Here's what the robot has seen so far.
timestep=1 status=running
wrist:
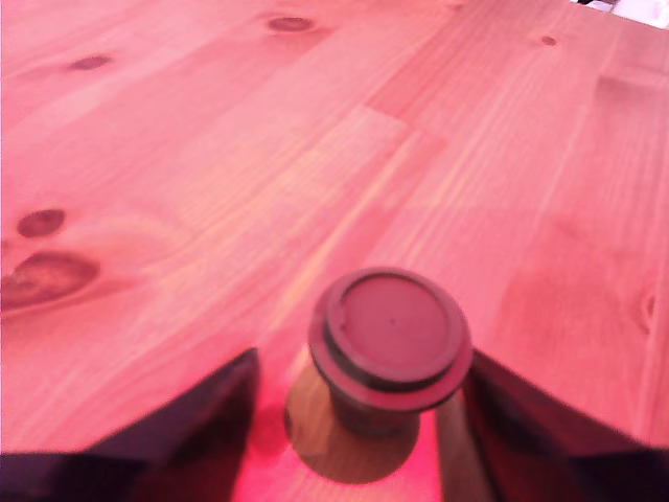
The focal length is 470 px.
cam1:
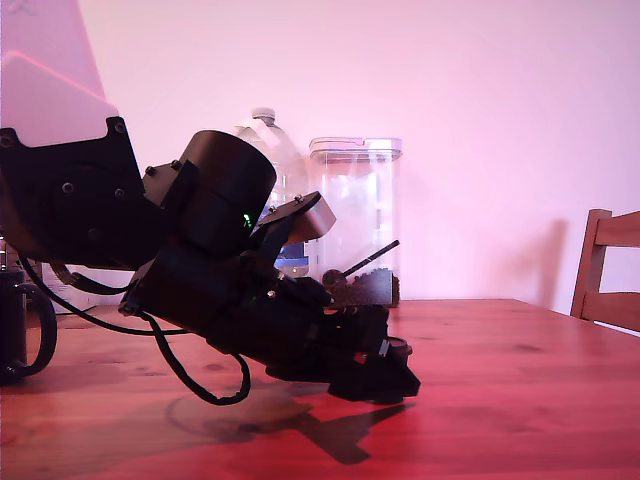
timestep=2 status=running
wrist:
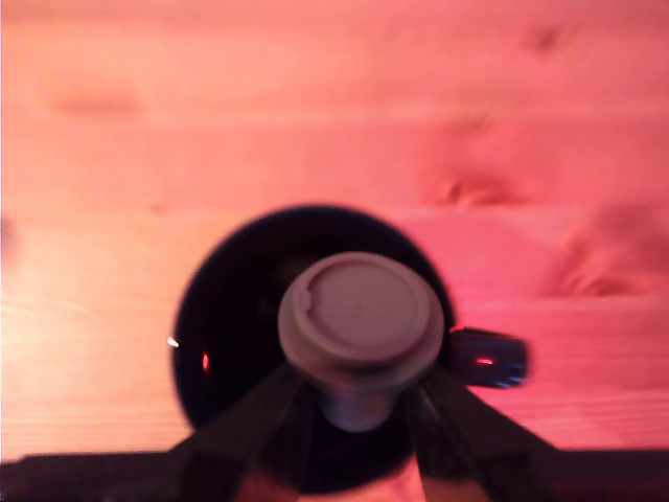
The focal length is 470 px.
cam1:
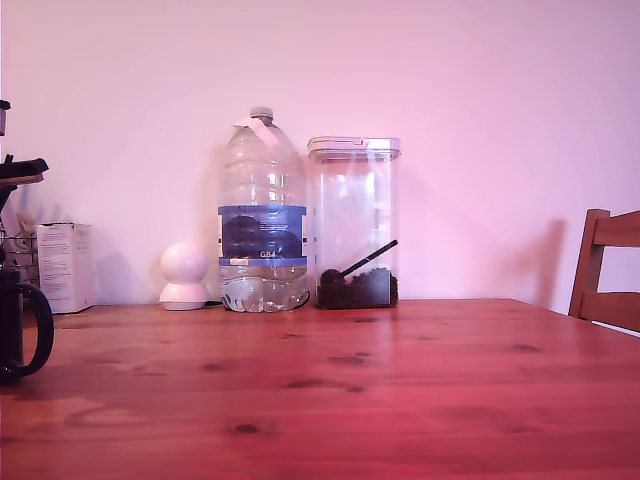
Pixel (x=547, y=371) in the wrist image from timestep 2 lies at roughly 224 mm from the camera.
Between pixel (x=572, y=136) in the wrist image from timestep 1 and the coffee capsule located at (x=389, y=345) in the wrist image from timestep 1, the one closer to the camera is the coffee capsule located at (x=389, y=345) in the wrist image from timestep 1.
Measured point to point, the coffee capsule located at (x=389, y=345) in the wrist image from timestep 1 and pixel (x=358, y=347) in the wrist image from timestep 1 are 6 mm apart.
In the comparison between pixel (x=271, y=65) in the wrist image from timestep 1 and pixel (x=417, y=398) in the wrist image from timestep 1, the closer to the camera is pixel (x=417, y=398) in the wrist image from timestep 1.
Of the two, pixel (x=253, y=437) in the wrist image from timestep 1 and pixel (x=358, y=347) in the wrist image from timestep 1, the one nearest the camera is pixel (x=358, y=347) in the wrist image from timestep 1.
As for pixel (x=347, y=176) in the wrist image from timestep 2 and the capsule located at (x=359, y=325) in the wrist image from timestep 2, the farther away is pixel (x=347, y=176) in the wrist image from timestep 2.
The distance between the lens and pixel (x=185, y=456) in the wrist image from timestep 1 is 87 mm.
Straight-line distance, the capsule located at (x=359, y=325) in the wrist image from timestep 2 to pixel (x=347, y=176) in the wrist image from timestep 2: 142 mm.
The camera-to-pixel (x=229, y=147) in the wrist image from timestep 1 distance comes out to 199 mm.
